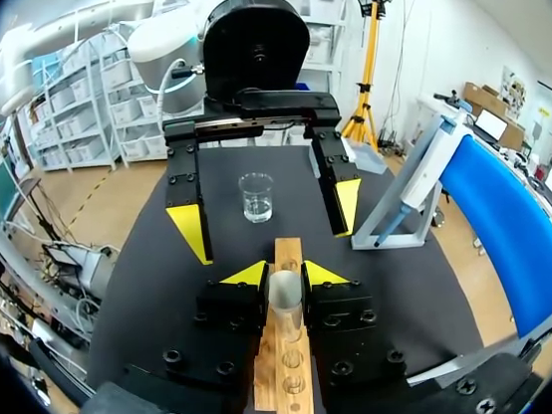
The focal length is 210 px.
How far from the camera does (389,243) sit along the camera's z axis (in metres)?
0.365

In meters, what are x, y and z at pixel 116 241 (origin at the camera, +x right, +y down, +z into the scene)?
(-1.245, 0.299, 1.276)

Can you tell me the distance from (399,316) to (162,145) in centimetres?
221.2

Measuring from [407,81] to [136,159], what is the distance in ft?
10.745

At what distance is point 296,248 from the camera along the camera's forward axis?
0.281m

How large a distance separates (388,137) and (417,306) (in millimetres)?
2570

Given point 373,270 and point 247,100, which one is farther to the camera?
point 373,270

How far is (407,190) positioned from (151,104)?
212.4 centimetres

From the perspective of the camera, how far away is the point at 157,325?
0.259 meters

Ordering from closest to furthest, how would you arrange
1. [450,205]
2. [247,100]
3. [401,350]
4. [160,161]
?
[247,100] → [401,350] → [450,205] → [160,161]

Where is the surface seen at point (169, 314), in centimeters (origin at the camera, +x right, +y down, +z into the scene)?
(-17.2, 17.8, 27.7)

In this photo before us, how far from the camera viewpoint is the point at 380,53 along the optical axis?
63.33 inches

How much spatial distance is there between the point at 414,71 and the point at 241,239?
2.698 meters

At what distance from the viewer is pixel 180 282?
0.325m

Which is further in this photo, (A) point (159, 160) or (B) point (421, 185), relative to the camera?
(A) point (159, 160)

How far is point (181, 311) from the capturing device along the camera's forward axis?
284mm

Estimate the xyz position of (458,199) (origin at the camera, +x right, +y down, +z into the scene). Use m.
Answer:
(0.194, -0.002, 0.162)

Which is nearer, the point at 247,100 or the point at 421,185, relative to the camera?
the point at 247,100

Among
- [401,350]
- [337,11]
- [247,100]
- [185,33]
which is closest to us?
[247,100]

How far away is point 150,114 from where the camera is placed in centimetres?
165.1

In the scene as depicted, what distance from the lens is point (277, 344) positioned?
186 millimetres

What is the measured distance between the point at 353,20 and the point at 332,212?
2377mm

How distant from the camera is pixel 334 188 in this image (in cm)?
13.5
